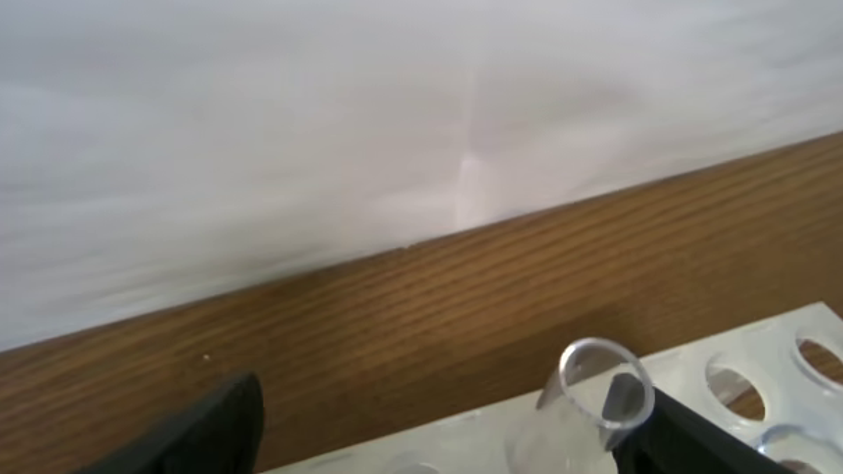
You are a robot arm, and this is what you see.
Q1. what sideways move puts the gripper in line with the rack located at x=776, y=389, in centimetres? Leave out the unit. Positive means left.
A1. -16.4

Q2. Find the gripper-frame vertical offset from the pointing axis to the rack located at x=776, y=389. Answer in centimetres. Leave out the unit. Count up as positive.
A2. -8.8

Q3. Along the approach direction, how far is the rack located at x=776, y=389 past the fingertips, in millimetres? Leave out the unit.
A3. 94

